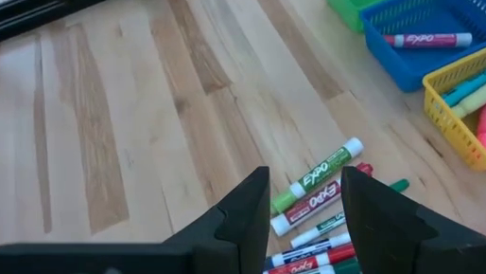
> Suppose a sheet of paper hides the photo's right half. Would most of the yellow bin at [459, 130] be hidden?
yes
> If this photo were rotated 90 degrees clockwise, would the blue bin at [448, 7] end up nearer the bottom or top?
bottom
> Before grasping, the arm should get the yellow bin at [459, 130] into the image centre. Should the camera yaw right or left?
right
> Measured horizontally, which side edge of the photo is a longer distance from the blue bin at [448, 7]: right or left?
left
